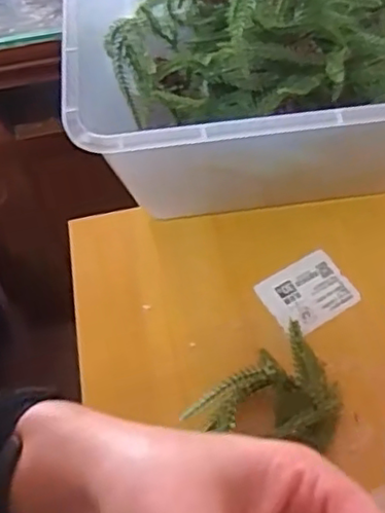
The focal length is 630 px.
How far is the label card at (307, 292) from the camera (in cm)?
42.7
